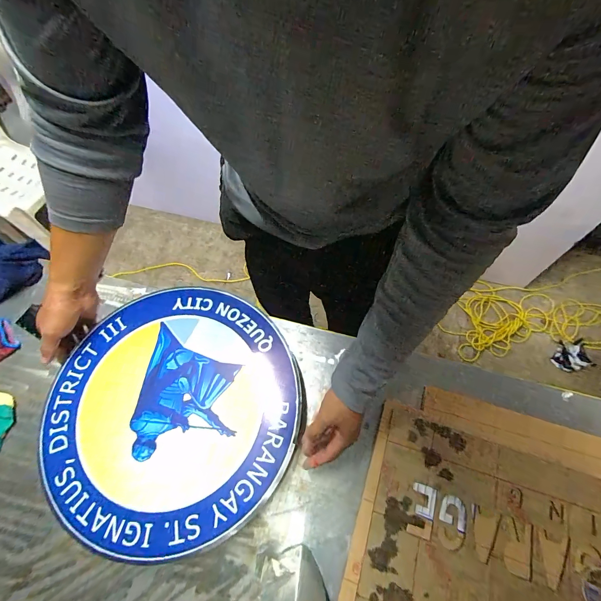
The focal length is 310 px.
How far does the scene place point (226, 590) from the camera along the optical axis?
0.44 meters

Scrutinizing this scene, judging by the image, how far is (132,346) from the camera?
520mm

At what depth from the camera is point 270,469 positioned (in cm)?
44.0

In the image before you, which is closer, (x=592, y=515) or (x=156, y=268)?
(x=592, y=515)

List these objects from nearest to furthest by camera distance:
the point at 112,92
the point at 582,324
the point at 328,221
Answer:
the point at 112,92, the point at 328,221, the point at 582,324

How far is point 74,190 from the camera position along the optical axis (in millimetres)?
380

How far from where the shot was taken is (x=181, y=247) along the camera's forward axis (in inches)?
63.23

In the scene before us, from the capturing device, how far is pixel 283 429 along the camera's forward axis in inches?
18.15

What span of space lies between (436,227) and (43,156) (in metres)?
0.44

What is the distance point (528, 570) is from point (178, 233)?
1702 mm

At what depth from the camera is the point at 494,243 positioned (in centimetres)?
31.2

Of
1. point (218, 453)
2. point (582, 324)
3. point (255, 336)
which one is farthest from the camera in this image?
point (582, 324)

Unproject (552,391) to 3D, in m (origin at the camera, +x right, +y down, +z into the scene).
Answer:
(0.451, 0.162, 0.552)

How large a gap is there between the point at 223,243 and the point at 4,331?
3.414ft

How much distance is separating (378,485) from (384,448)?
54mm

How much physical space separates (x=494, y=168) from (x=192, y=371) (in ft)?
1.54

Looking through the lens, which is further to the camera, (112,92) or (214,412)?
(214,412)

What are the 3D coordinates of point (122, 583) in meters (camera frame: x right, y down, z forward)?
(-0.255, 0.406, 0.441)

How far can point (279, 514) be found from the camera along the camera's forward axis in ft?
1.54

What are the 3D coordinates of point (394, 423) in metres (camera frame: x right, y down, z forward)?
(0.154, 0.202, 0.503)

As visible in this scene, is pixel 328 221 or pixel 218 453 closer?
pixel 328 221

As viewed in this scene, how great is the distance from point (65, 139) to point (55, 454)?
1.417 feet

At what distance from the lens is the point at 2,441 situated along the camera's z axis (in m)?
0.52
